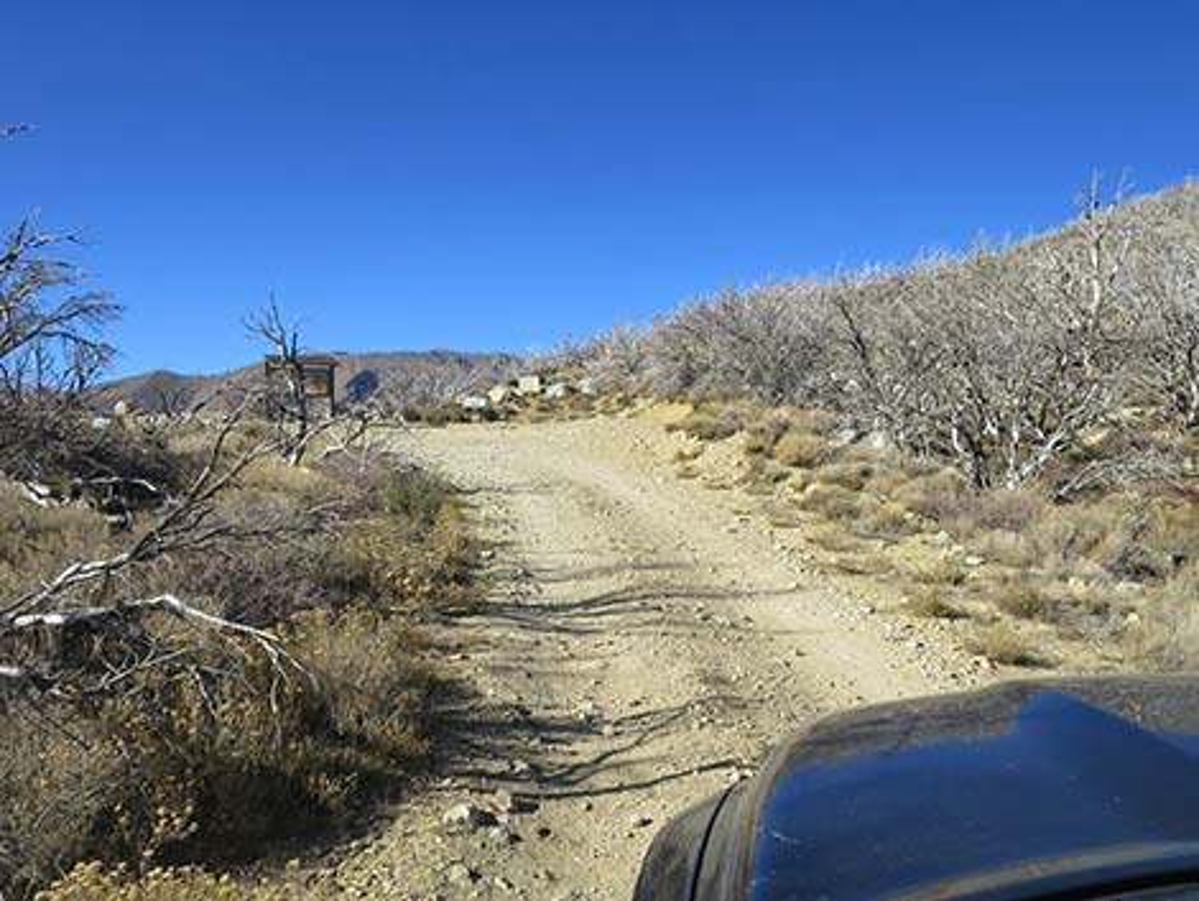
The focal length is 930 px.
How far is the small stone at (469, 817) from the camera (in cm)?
477.0
